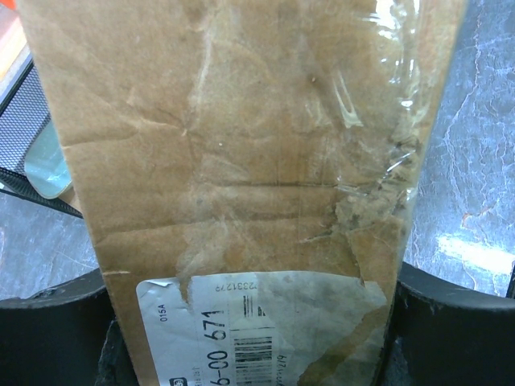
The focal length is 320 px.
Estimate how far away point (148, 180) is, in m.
0.066
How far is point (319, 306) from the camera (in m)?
0.076
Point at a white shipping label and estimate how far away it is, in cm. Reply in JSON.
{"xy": [253, 327], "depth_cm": 7.8}
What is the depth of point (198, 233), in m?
0.071
